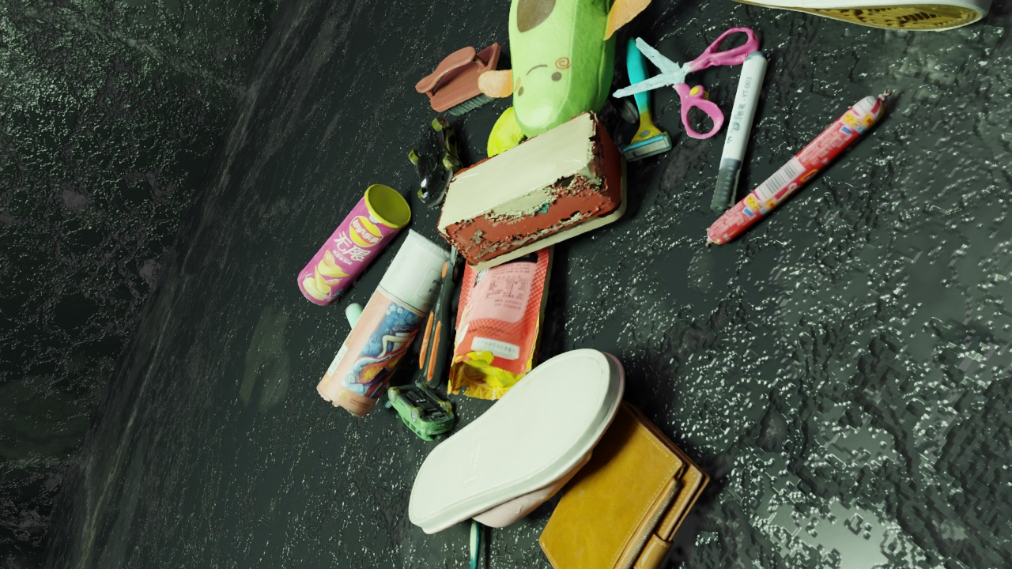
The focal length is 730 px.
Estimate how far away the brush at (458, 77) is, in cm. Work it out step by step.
Edge pixels: (430, 106), (500, 45)
True size across the view ≈ 12.0 cm
Apparent size = √((500 − 430)² + (106 − 45)²) = 93 px
Depth = focal length × true size ÷ apparent size = 730 × 12.0 ÷ 93 = 94.2 cm
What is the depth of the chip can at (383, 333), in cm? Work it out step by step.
Edge pixels: (435, 243), (339, 407)
True size across the view ≈ 21.9 cm
Apparent size = √((435 − 339)² + (407 − 243)²) = 190 px
Depth = focal length × true size ÷ apparent size = 730 × 21.9 ÷ 190 = 84.1 cm
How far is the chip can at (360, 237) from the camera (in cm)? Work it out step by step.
Edge pixels: (398, 192), (310, 301)
True size across the view ≈ 20.3 cm
Apparent size = √((398 − 310)² + (301 − 192)²) = 140 px
Depth = focal length × true size ÷ apparent size = 730 × 20.3 ÷ 140 = 105.8 cm
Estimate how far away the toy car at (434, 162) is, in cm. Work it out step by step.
Edge pixels: (441, 117), (428, 208)
True size across the view ≈ 11.9 cm
Apparent size = √((441 − 428)² + (208 − 117)²) = 92 px
Depth = focal length × true size ÷ apparent size = 730 × 11.9 ÷ 92 = 94.4 cm
